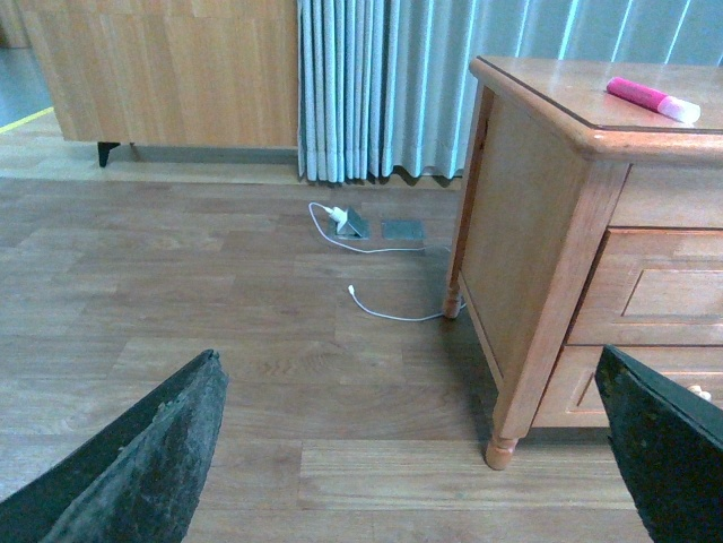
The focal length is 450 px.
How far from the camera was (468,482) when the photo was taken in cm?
66.3

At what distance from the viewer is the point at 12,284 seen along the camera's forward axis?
1.043 metres

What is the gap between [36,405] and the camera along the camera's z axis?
0.761m

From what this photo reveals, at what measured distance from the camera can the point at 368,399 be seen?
2.607 feet

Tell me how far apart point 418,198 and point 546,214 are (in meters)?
1.097

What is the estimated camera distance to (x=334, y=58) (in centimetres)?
134.0

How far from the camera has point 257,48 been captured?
4.589ft

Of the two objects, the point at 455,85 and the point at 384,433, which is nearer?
the point at 384,433

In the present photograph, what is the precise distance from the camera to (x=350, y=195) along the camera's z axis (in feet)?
5.109

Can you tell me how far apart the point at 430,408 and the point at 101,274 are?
84.5cm

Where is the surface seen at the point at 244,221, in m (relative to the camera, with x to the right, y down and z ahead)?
(-0.350, -0.171, 1.355)

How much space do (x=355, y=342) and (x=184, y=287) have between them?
43.6cm

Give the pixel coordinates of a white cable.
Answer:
(385, 317)

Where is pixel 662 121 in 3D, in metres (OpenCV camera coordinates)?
(0.263, -0.137, 0.390)

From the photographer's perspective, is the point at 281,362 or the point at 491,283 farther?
the point at 281,362

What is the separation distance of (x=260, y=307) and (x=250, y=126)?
0.819 metres

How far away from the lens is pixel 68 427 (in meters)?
0.726

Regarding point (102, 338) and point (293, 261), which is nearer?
point (102, 338)
